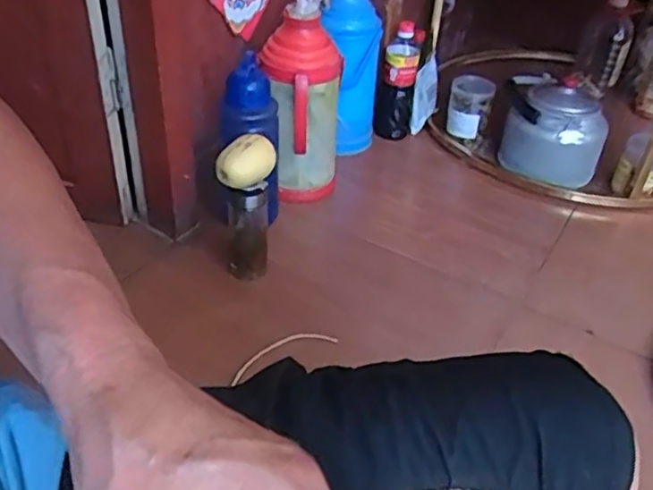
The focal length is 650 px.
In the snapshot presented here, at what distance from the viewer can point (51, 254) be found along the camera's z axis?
11.82 inches

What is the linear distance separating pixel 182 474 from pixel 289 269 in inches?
37.72

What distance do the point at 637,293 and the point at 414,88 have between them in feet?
2.06

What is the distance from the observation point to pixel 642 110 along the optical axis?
1734mm

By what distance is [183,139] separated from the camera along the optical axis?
1114 mm

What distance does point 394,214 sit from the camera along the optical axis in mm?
1326

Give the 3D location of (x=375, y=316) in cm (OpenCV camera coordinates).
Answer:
(8.4, 12.3, 111.7)

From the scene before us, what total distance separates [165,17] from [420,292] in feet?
2.03

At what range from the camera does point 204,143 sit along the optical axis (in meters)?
1.17

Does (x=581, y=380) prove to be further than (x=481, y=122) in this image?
No

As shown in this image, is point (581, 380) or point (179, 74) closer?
point (581, 380)

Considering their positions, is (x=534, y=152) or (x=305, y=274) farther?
(x=534, y=152)

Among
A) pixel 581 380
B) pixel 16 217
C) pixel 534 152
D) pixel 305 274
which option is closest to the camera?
pixel 16 217

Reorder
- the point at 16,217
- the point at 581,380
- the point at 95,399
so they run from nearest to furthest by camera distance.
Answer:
the point at 95,399
the point at 16,217
the point at 581,380

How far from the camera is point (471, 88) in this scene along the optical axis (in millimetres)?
1419

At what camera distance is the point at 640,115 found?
5.556 ft

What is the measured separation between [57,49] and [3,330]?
80.3cm

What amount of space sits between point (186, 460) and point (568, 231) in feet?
3.99

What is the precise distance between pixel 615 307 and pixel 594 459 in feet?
2.90

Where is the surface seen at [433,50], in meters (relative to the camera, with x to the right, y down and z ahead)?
(0.248, -0.452, 1.503)

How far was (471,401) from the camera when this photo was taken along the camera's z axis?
344mm

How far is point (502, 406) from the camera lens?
34.2 cm

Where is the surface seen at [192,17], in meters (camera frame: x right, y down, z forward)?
(-0.225, -0.383, 1.088)
